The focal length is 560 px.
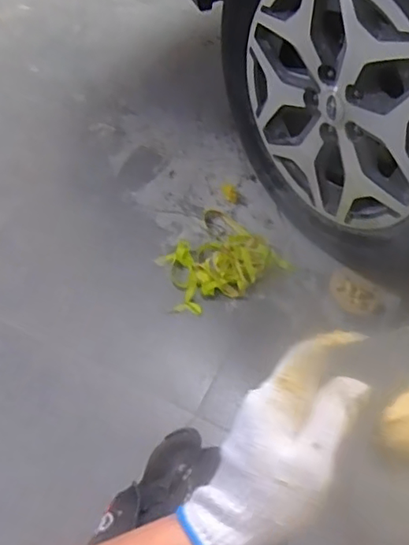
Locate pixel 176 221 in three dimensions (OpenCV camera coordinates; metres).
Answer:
(-0.061, -0.114, 1.239)

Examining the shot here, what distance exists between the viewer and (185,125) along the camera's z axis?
142.1cm

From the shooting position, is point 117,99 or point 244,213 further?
point 117,99

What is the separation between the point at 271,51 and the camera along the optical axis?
102.7cm

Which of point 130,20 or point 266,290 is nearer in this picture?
point 266,290

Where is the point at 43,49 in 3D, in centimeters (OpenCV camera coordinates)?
(-46.0, -63.9, 158.6)

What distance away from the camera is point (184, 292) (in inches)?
44.06

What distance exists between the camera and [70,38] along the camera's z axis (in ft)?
5.299

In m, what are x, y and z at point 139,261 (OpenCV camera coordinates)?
(-0.135, -0.024, 1.166)

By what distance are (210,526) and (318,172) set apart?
836mm

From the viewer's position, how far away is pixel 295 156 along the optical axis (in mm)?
1119

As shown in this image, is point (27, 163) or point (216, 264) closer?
point (216, 264)

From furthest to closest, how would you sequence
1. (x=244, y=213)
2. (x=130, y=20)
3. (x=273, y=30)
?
(x=130, y=20)
(x=244, y=213)
(x=273, y=30)

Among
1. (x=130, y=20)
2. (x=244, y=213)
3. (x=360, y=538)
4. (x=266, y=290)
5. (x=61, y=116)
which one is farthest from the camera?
(x=130, y=20)

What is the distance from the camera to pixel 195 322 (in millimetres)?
1091

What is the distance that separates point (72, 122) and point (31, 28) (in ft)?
1.428

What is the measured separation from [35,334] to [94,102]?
68.3 centimetres

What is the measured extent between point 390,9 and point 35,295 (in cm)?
82.0

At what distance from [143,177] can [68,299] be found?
364mm

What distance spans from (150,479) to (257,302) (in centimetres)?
51.7

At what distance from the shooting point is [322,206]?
110.3cm

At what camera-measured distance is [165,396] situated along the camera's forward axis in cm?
100.5

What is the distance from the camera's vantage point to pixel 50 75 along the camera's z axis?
60.13 inches
